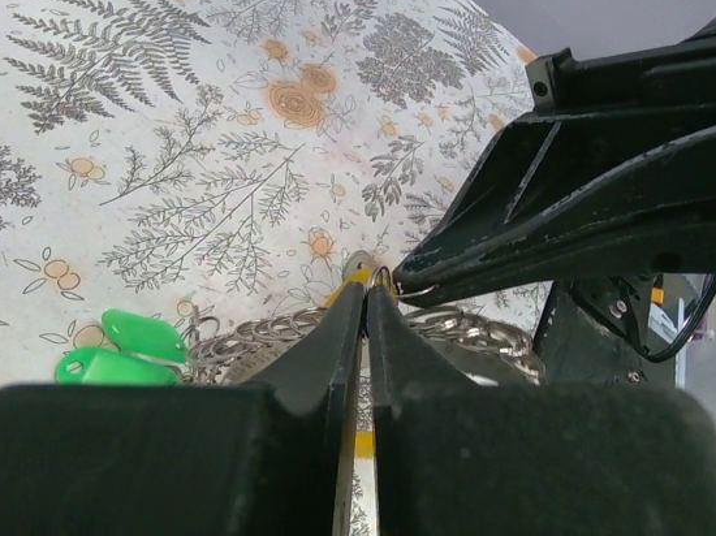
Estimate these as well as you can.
width of the green-tagged key at (142, 335) in scene: 1.6 cm
the green-tagged key at (142, 335) len: 3.6 cm
depth of the green-tagged key at (142, 335): 22.4 cm
